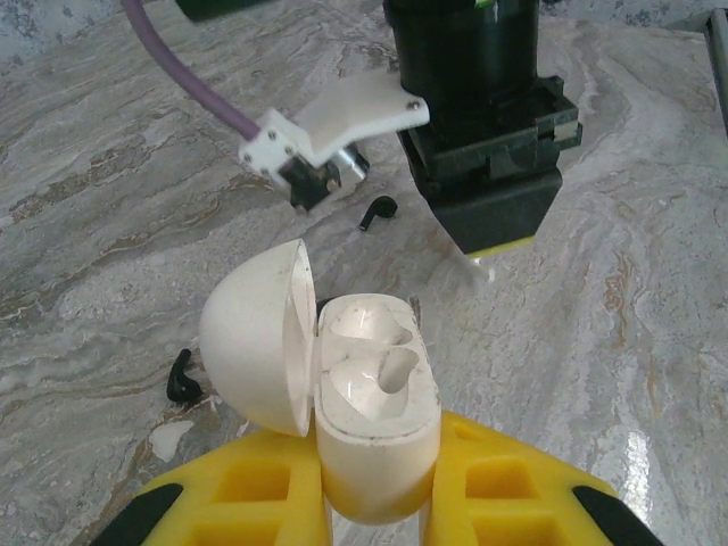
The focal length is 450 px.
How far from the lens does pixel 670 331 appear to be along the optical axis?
0.254 meters

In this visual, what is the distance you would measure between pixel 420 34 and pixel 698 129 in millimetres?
341

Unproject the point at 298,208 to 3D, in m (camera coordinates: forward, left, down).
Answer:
(0.198, 0.031, -0.029)

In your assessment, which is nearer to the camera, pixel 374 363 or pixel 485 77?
pixel 374 363

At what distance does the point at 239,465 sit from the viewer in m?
0.068

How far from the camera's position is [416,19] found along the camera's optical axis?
0.529 ft

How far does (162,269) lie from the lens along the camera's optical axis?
11.61 inches

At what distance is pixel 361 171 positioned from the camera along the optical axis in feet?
0.652

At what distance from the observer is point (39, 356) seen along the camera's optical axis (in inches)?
10.06

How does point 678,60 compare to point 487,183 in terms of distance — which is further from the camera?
point 678,60

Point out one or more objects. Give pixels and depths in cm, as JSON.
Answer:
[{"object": "black earbud", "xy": [378, 209], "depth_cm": 31.4}, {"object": "charging case", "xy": [375, 432], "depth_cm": 6.3}]

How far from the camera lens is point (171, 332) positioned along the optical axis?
263 mm

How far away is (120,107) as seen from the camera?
42.7 cm

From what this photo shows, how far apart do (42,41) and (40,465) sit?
0.536m

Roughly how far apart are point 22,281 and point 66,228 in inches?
1.97

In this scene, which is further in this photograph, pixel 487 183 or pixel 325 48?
pixel 325 48

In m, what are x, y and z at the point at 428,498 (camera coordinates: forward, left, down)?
(0.071, -0.009, 0.036)

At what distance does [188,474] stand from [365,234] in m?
0.253
